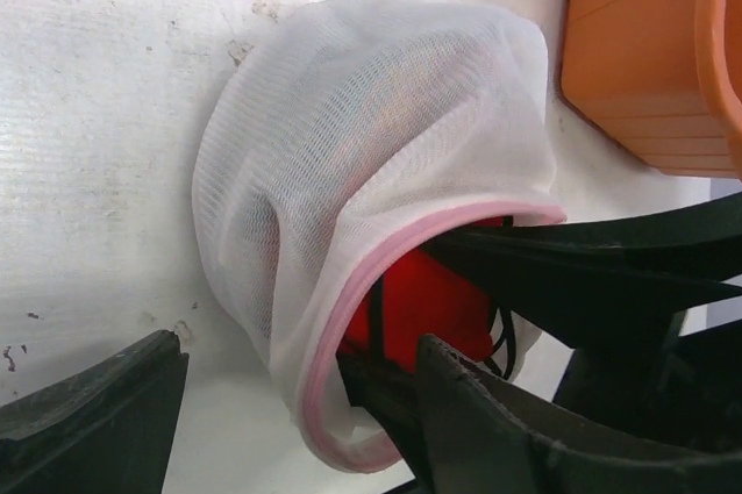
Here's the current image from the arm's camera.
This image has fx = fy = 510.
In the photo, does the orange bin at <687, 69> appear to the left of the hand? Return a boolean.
false
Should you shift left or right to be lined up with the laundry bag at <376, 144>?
right
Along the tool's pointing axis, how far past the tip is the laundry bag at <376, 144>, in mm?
44 millimetres
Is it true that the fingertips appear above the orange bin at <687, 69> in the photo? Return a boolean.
false
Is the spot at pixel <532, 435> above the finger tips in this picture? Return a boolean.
false
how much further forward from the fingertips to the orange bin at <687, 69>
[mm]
199 millimetres
